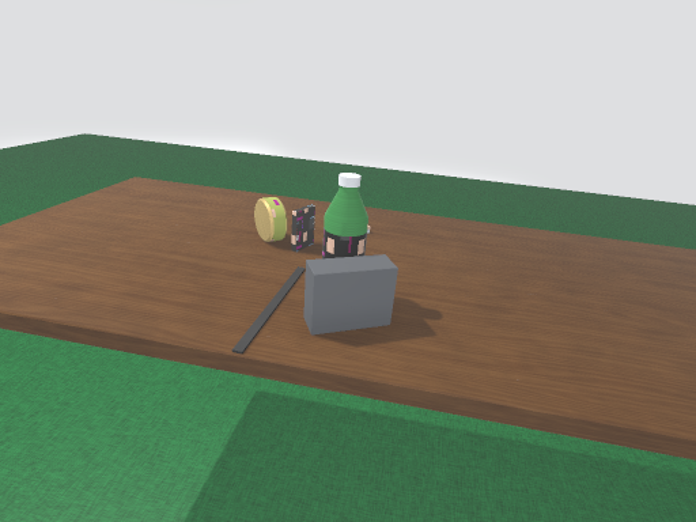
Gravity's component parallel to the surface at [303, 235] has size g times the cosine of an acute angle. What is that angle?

0°

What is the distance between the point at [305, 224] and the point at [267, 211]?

75 millimeters

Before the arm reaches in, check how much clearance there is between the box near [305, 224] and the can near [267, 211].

20 millimeters

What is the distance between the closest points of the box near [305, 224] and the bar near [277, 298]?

67 millimeters

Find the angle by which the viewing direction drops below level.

25°

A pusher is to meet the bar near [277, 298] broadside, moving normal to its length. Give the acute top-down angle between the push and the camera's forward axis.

77°

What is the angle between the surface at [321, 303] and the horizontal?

90°

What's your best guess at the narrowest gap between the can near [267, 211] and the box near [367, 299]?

244 millimeters

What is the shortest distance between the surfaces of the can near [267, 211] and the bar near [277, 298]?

99 millimeters

